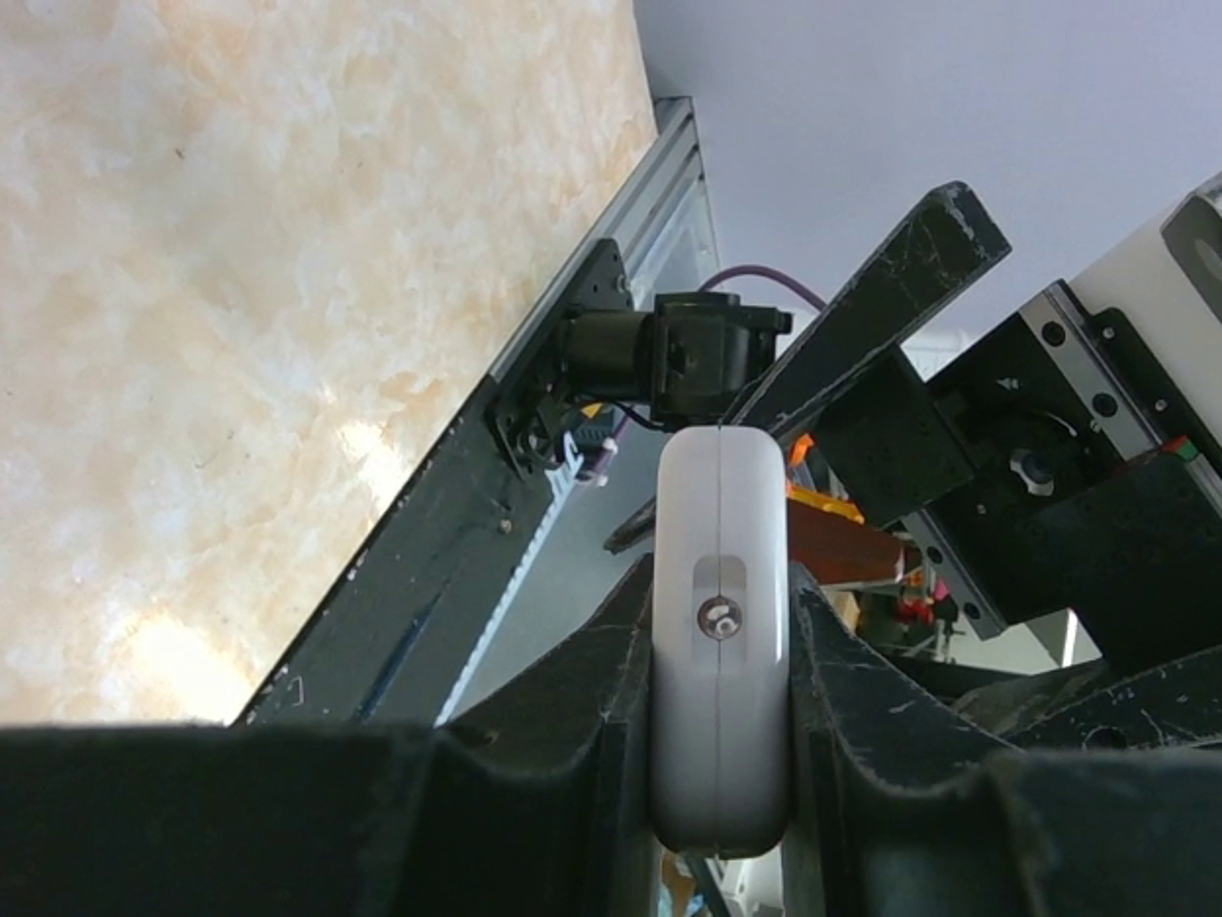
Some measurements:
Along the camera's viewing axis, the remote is 10.5 centimeters out.
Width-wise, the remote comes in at 1.7 centimeters.
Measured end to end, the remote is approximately 5.3 centimeters.
